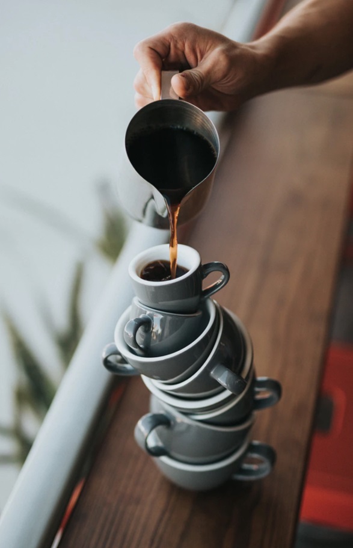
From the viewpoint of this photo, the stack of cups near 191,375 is 26.3 in away.
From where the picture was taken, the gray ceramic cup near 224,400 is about 27.2 in away.
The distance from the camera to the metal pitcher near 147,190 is 26.3 in.
